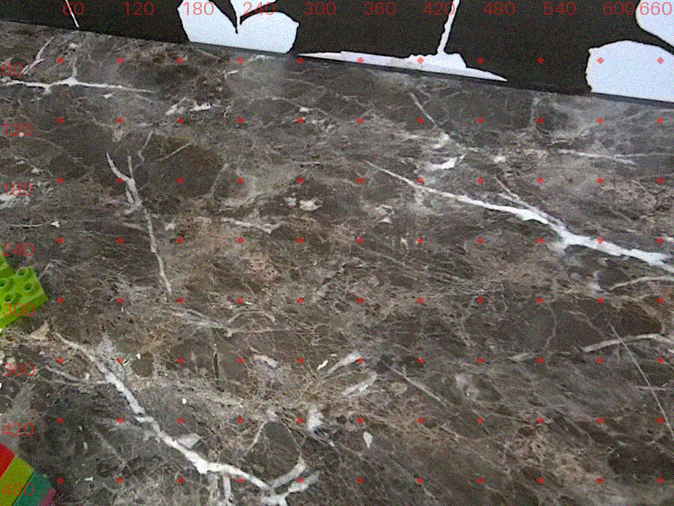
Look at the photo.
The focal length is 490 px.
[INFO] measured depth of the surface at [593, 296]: 36 cm
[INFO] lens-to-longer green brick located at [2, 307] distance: 31 cm
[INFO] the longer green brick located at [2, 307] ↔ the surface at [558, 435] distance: 36 cm
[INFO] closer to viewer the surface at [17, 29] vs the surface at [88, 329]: the surface at [88, 329]
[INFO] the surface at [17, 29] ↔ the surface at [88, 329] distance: 45 cm
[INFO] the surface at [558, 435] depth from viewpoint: 30 cm
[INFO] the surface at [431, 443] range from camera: 29 cm
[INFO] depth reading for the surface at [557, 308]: 35 cm
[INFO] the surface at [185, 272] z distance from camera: 35 cm
